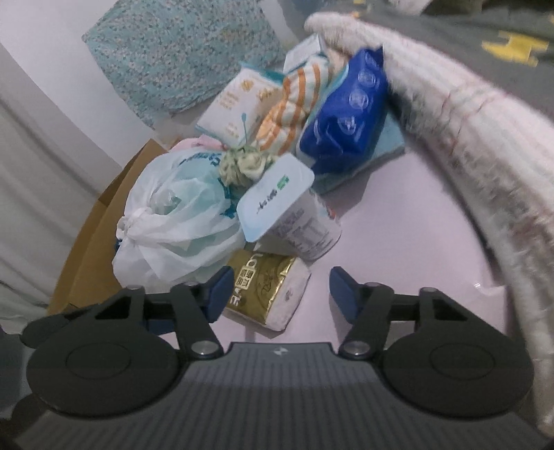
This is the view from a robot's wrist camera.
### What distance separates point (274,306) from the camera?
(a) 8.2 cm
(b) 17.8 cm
(b) 17.8 cm

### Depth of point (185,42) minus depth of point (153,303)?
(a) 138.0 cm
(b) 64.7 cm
(a) 138.0 cm

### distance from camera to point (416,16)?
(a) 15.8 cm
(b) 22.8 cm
(b) 22.8 cm

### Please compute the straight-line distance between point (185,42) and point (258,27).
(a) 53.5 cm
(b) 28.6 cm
(a) 53.5 cm

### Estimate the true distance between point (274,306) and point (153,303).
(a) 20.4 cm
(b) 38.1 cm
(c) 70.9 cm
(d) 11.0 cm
(d) 11.0 cm

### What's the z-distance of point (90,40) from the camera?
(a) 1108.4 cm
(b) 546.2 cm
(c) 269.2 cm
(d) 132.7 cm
(d) 132.7 cm

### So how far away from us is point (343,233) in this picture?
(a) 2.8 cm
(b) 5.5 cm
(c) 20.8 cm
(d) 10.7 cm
(c) 20.8 cm

